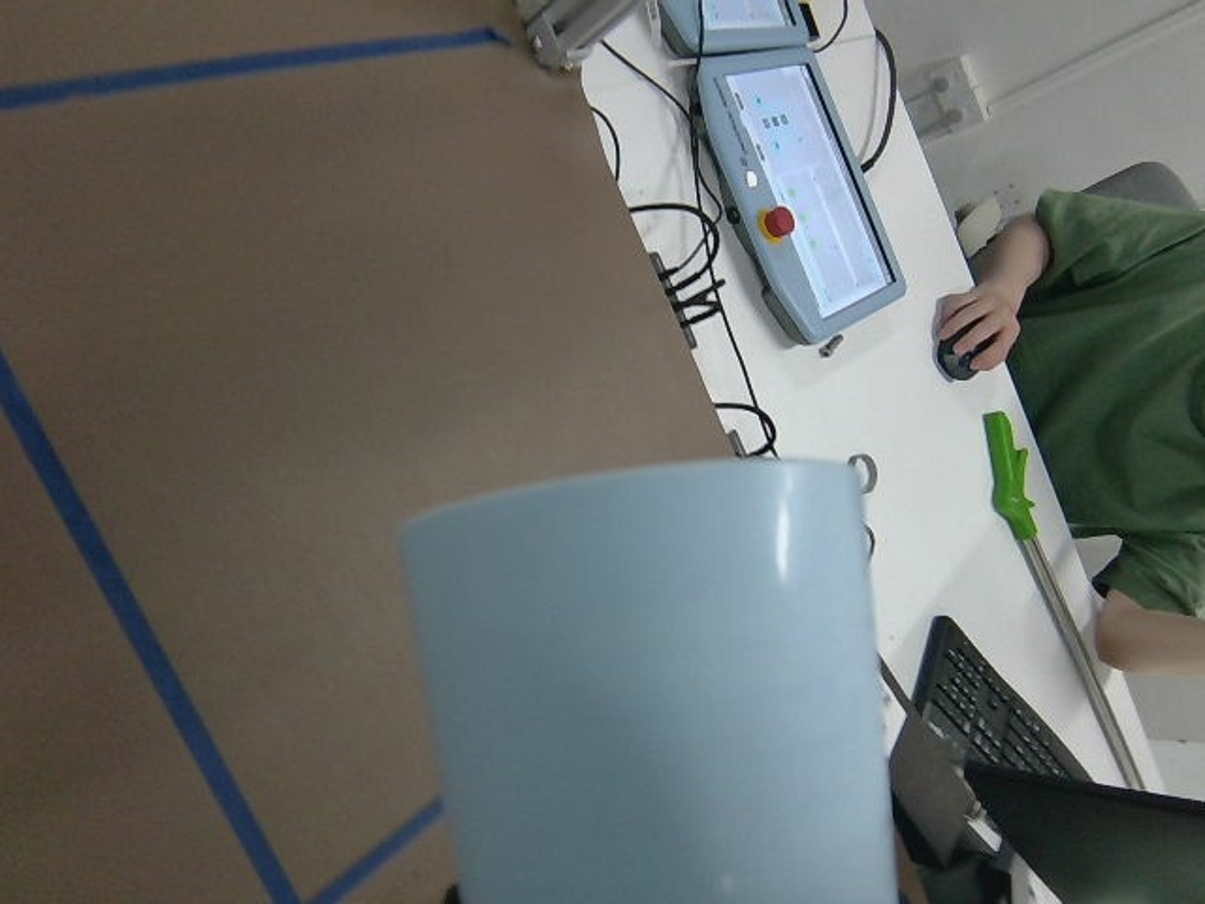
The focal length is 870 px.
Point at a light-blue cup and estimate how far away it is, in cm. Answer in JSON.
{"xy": [650, 667], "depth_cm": 9.7}
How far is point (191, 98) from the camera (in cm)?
43.4
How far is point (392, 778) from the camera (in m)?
0.44
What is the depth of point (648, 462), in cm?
58.8
